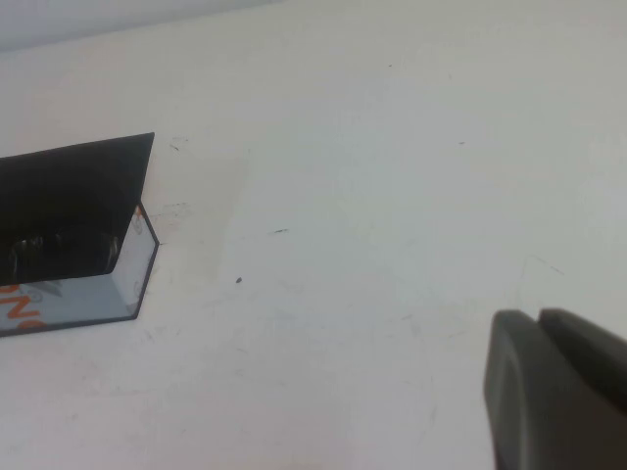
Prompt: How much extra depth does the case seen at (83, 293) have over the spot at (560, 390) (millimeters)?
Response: 239

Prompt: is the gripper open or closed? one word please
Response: closed

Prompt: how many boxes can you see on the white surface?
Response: just one

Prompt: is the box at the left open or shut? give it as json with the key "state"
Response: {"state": "open"}

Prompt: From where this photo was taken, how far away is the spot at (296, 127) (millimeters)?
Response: 482

